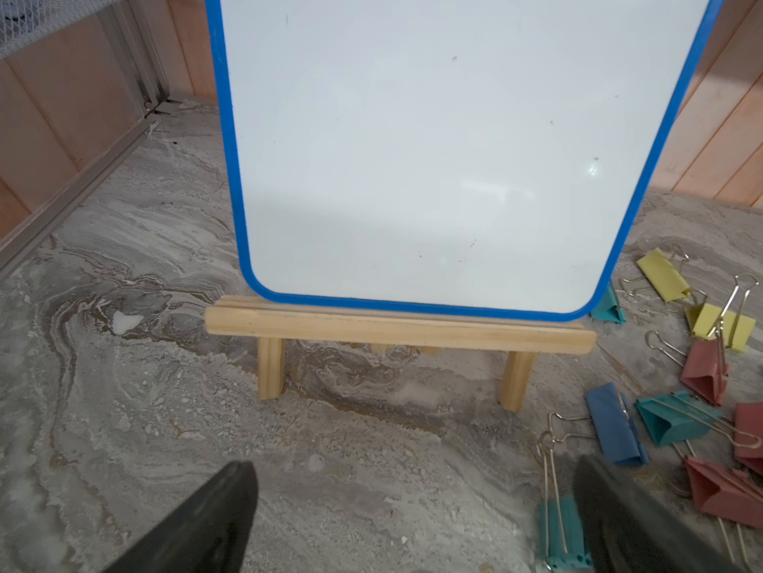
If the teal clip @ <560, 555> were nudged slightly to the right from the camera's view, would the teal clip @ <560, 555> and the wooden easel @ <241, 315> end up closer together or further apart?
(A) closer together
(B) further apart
B
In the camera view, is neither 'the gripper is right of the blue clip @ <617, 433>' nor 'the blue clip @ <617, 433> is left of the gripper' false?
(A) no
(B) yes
A
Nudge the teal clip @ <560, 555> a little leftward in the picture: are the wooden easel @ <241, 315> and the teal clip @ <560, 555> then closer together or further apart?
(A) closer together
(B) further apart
A
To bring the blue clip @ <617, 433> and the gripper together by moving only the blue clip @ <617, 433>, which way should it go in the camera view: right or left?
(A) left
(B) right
A
